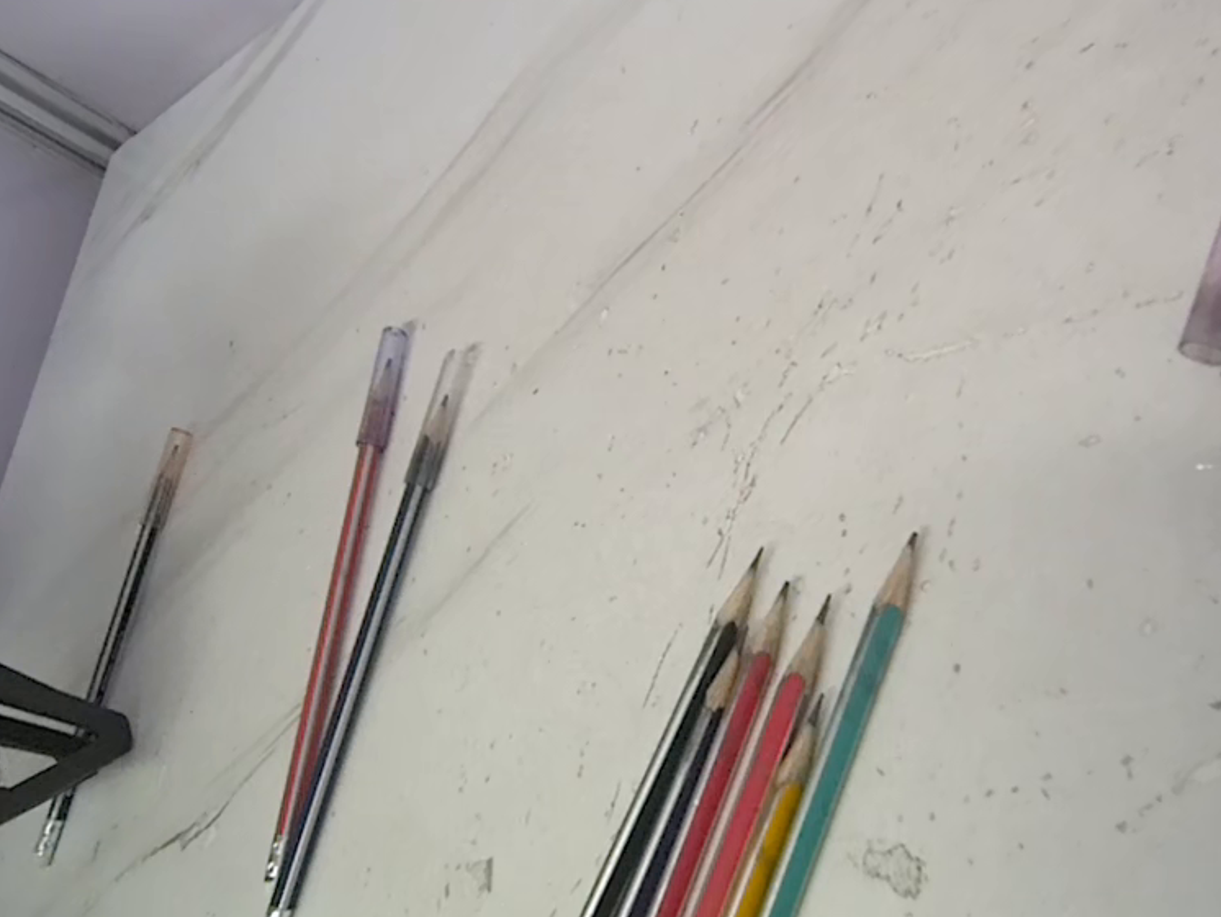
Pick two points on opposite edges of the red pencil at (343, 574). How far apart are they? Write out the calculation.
Actual size ~ 18.5 cm
Edge pixels: (284, 850), (397, 327)
Size in pixels = sqrt((397 - 284)**2 + (850 - 327)**2) = 535 px
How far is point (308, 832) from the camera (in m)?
0.362
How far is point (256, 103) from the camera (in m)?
0.648
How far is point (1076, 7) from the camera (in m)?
0.269
